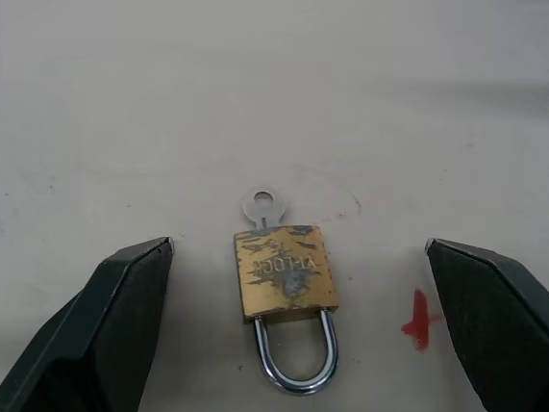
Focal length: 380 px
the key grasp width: 0.02 metres
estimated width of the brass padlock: 0.02 metres
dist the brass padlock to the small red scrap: 0.04 metres
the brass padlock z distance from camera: 0.09 metres
